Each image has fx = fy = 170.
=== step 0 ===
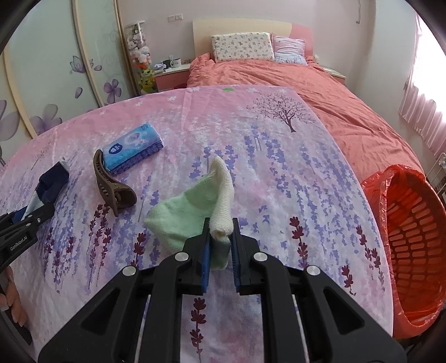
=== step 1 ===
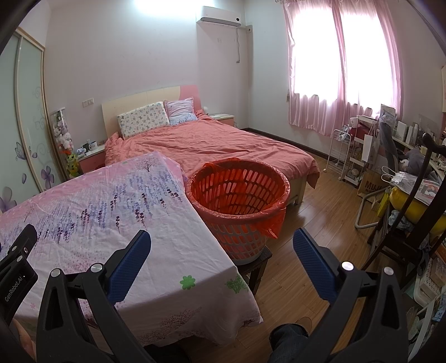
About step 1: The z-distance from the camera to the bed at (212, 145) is 56.4 inches.
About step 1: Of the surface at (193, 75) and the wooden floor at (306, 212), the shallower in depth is the wooden floor at (306, 212).
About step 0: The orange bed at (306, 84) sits 41.8 inches from the camera.
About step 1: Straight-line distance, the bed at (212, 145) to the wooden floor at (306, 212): 39.0 inches.
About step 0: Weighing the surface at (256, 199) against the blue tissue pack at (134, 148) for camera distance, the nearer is the surface at (256, 199).
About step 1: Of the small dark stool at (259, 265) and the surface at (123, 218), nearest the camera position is the surface at (123, 218).
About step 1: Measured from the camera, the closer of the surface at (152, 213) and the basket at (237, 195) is the surface at (152, 213).
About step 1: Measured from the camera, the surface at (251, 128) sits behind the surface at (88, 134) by 60.7 inches.
